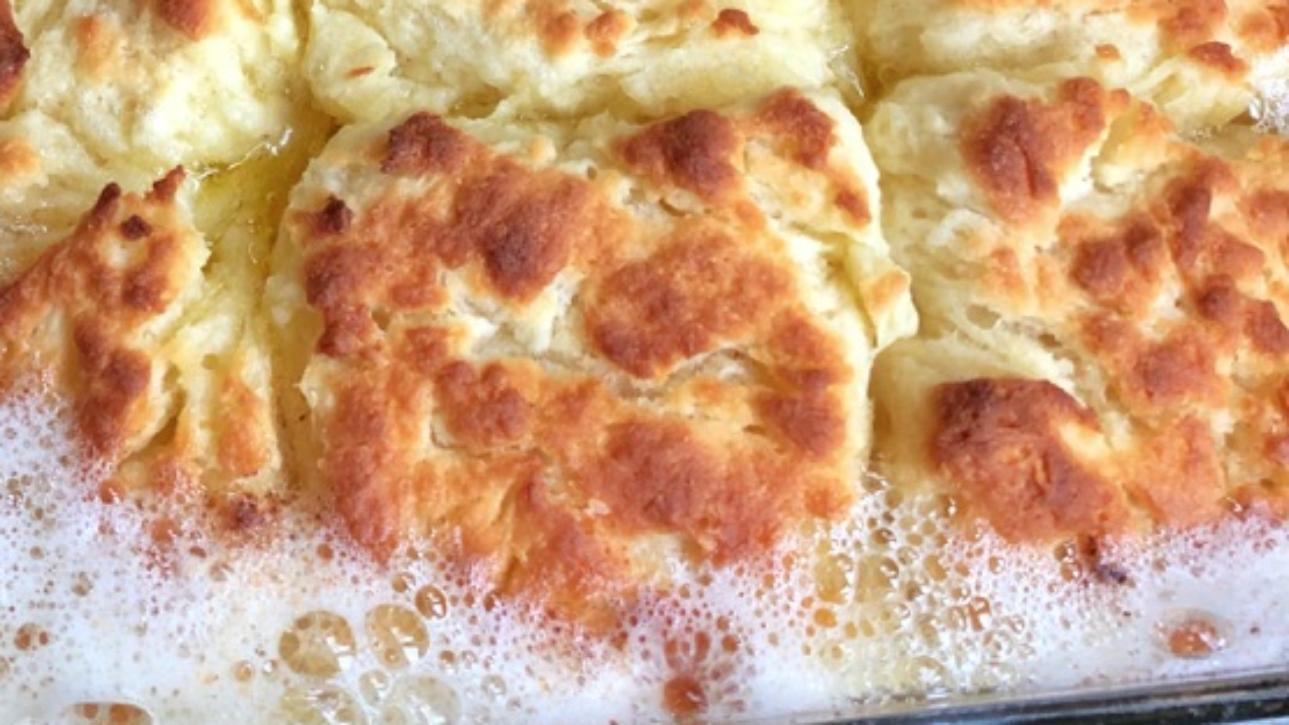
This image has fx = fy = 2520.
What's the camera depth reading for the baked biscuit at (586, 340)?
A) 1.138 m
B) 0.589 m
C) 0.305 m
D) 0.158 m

C

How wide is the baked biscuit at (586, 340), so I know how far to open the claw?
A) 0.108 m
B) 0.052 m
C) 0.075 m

C

